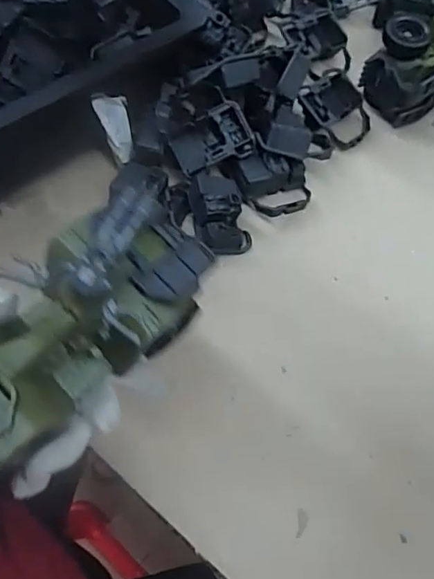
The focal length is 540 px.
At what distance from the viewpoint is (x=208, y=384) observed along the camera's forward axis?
42.3cm

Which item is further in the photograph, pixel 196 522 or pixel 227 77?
pixel 227 77

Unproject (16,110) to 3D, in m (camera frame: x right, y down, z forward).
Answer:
(-0.147, -0.131, 0.407)

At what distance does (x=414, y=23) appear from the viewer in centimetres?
50.8

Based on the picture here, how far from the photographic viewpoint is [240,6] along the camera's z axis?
20.90 inches

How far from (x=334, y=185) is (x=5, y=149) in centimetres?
28.9

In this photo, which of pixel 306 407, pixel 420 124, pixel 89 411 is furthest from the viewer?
pixel 420 124

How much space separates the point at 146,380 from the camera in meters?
0.346

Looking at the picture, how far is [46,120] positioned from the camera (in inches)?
17.27

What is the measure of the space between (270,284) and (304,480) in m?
0.161

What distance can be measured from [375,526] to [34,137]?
0.393 m

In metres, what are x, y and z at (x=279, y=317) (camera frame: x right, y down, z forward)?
(0.053, 0.025, 0.451)

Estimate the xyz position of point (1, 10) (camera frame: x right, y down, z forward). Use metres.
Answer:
(-0.169, -0.218, 0.435)

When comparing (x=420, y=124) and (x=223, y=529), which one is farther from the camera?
(x=420, y=124)

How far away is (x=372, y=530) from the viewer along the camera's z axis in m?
0.370

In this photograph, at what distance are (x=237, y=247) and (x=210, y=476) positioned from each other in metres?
0.192

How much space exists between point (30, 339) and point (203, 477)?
0.178 meters

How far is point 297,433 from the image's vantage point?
1.330 ft

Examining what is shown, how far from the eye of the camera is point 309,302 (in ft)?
1.511

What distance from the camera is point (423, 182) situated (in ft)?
1.699

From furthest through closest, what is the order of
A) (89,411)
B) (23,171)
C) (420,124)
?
(420,124)
(23,171)
(89,411)

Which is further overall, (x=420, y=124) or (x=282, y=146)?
(x=420, y=124)

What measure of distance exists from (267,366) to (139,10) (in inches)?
13.48
